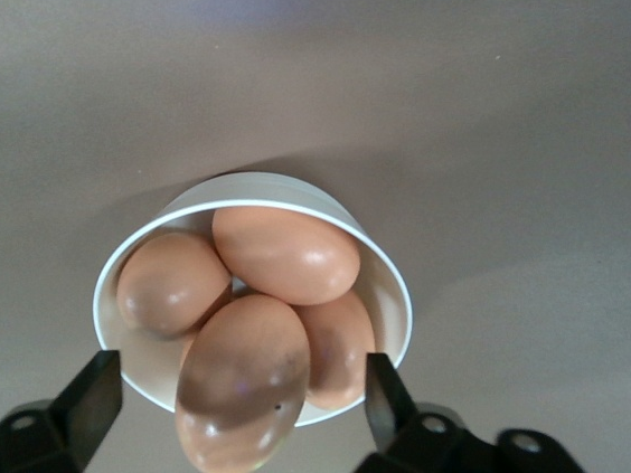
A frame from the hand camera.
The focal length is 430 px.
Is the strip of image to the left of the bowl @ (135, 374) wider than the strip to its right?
no

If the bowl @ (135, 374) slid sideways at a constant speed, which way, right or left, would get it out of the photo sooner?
left

